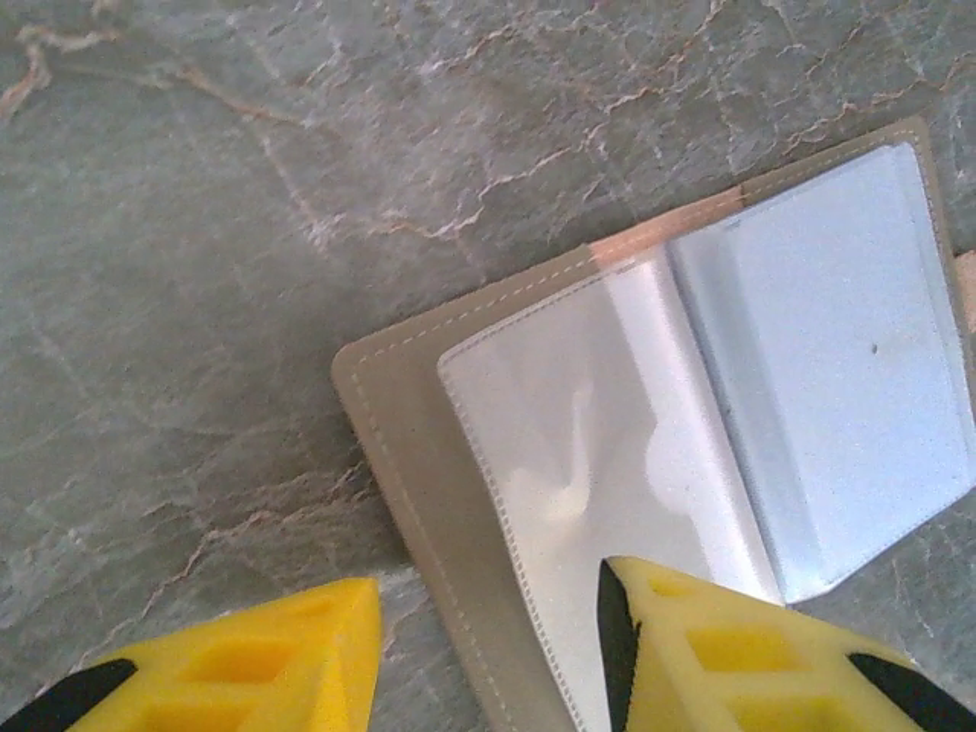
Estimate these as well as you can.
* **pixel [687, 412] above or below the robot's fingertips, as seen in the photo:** above
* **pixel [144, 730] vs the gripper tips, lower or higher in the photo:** lower
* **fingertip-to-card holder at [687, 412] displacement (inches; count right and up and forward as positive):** 2, 0, 2
